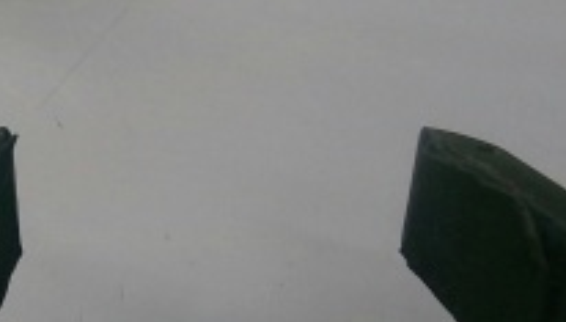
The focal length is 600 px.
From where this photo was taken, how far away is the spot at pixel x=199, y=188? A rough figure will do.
19 centimetres
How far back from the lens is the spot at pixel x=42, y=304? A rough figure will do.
16 centimetres
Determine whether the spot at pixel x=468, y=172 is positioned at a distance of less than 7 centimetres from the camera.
No
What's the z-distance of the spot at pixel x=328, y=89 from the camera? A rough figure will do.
22 centimetres
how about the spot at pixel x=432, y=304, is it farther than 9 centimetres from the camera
Yes
